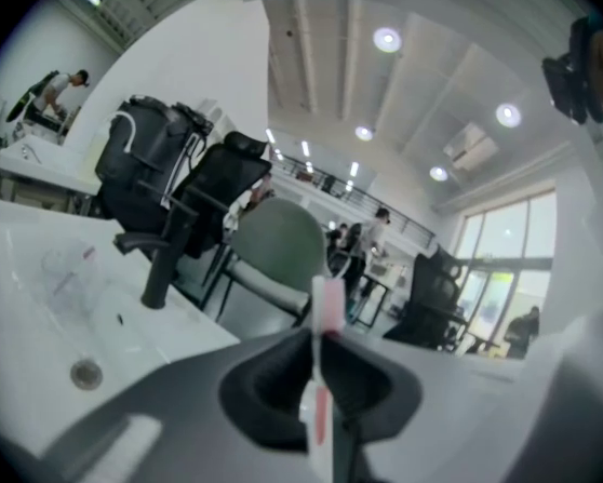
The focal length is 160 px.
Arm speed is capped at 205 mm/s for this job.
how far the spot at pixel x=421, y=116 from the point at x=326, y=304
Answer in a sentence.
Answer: Between the spot at pixel x=421, y=116 and the point at x=326, y=304, the distance is 249.5 inches.
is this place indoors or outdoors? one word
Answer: Indoors
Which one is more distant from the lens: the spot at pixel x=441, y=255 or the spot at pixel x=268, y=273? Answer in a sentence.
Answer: Comparing the spot at pixel x=268, y=273 and the spot at pixel x=441, y=255, the more distant object is the spot at pixel x=441, y=255.
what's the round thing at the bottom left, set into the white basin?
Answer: a sink drain
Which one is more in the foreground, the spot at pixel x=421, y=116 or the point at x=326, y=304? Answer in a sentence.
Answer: Between the spot at pixel x=421, y=116 and the point at x=326, y=304, the one that comes first in depth is the point at x=326, y=304.
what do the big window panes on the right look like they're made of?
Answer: They look like they're made of glass.
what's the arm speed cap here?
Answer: The arm speed is capped at 205 mm/s.
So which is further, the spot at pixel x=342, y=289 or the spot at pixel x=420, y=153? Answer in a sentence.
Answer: Between the spot at pixel x=420, y=153 and the spot at pixel x=342, y=289, the one that lies farther from the camera is the spot at pixel x=420, y=153.
